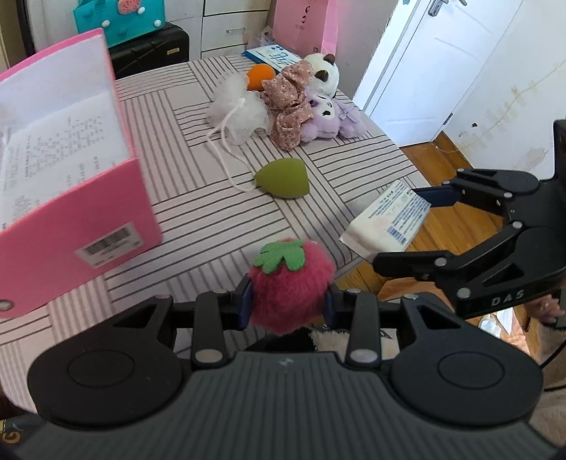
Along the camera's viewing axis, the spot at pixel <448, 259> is 5.3in out.
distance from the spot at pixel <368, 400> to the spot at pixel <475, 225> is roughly 64.8in
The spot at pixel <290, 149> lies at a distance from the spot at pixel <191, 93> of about 6.7in.
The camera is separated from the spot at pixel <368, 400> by 1.7in.
